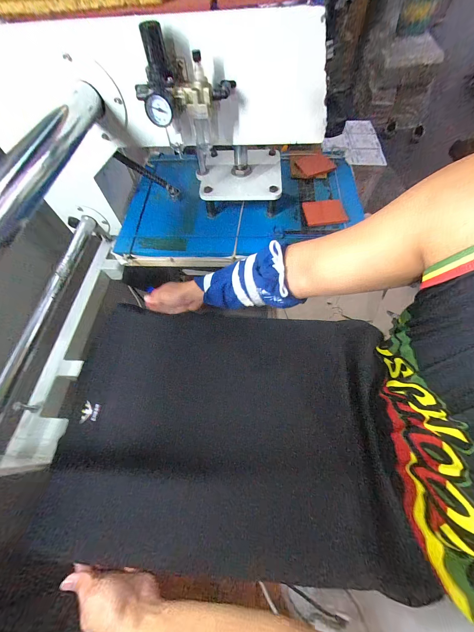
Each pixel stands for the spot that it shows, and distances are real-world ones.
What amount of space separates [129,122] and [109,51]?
89mm

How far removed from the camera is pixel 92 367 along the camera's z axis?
0.499 metres

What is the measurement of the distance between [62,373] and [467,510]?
749mm

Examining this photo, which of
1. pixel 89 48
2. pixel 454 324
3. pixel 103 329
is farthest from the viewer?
pixel 103 329

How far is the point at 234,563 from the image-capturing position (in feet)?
1.143

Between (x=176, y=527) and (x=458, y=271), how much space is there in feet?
1.634

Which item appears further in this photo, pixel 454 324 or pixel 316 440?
pixel 316 440

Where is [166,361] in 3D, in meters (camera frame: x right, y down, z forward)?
(-0.152, 0.097, 0.508)

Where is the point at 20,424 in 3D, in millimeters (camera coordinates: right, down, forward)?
(-505, 252, 550)

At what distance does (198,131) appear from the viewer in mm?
418

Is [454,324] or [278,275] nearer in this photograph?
[454,324]

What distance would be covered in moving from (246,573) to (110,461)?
27.0 cm

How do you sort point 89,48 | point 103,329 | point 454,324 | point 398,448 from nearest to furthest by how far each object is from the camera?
point 454,324
point 398,448
point 89,48
point 103,329

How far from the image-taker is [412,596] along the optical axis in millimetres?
328

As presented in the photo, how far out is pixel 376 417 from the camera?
426mm

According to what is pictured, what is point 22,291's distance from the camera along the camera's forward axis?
2.369ft

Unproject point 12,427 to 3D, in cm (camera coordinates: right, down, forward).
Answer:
(-51.7, 25.7, 54.3)

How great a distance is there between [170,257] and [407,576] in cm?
68.4

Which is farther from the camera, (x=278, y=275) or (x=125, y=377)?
(x=125, y=377)

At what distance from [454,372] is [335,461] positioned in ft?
0.991

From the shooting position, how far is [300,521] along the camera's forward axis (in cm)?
38.0

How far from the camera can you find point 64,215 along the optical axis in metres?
0.628

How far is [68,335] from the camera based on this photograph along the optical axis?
667 mm
